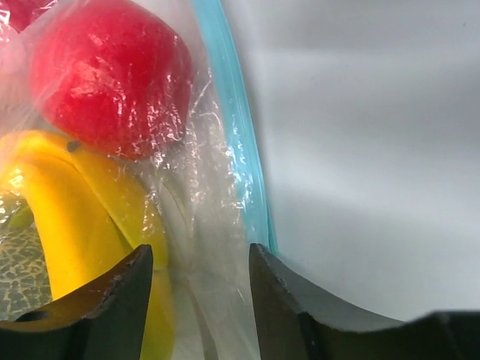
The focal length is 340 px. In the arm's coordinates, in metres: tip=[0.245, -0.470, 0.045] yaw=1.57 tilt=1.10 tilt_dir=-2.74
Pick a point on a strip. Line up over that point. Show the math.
Strip: at (249, 174)
Going straight down, the gripper lands at: (219, 246)
Error right in the picture ~ 0.017 m
Error up in the picture ~ 0.032 m
Picture right, in the arm's axes = (cos(yaw), sin(yaw)) = (cos(1.57), sin(1.57)) = (0.001, 1.000)
Picture up, in the arm's axes = (-sin(yaw), cos(yaw)) = (-1.000, 0.001)
Move = error right * picture right + error up * picture up = 0.017 * (0.001, 1.000) + 0.032 * (-1.000, 0.001) = (-0.032, 0.017) m
Target = tip + move = (0.245, -0.470) + (-0.032, 0.017) = (0.213, -0.453) m
Length of the move = sqrt((-0.032)**2 + 0.017**2) = 0.036 m
Lined up already (within 0.02 m)? 0.036 >= 0.02, so no
